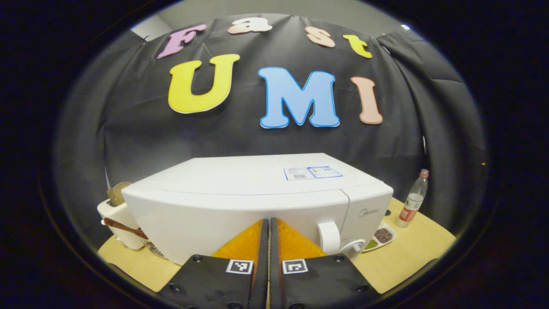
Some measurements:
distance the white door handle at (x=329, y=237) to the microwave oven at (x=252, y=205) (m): 0.10
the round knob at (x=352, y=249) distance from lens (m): 0.16
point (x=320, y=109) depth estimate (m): 0.60
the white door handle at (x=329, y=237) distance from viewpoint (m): 0.13
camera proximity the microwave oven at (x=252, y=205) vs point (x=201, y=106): microwave oven at (x=252, y=205)
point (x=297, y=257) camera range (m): 0.07
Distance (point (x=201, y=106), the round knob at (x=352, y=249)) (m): 0.70
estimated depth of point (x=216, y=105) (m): 0.54
